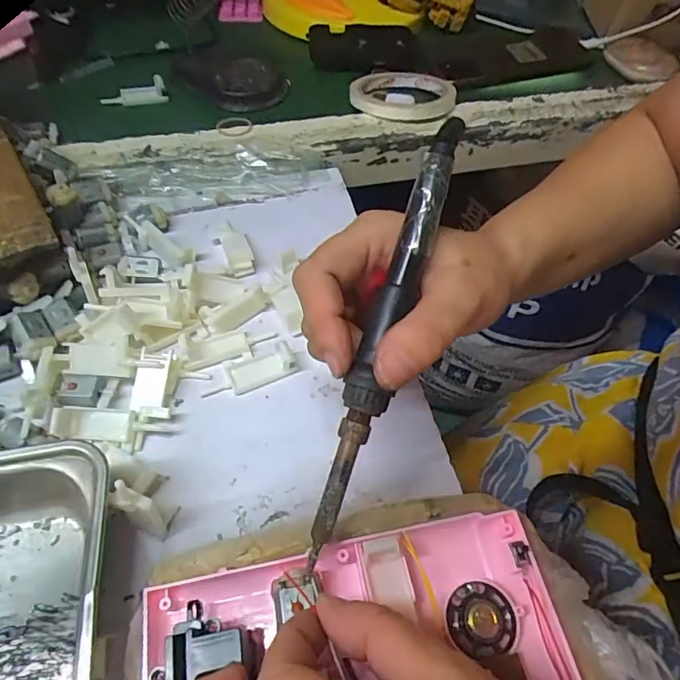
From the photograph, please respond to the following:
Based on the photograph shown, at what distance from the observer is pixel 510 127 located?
0.45 metres

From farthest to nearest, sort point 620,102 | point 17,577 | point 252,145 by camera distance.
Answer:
point 620,102
point 252,145
point 17,577

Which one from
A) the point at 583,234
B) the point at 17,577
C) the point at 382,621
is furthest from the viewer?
the point at 583,234

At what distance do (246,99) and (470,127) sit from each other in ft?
0.69

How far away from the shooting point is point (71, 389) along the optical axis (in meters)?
0.28

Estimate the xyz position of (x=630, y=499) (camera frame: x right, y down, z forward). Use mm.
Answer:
(182, 100, 305)

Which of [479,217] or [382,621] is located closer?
[382,621]

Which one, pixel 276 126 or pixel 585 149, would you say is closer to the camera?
pixel 585 149

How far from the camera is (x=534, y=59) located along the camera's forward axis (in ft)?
1.68

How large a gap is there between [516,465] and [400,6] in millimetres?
504

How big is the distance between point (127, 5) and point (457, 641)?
789 mm

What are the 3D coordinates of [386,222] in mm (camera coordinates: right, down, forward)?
(21, -52, 217)

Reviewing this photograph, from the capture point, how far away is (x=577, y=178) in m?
0.31

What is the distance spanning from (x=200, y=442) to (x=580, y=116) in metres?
0.45

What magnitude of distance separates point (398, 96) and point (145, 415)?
1.284 feet

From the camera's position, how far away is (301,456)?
0.904 feet

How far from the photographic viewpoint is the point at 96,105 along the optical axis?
457 millimetres

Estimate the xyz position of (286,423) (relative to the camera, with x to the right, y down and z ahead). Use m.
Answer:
(-0.032, 0.049, 0.286)

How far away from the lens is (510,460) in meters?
0.35

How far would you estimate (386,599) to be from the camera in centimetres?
20.4

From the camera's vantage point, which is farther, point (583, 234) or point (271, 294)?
point (271, 294)

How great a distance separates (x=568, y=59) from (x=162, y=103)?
0.42m

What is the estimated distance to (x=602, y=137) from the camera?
0.34m
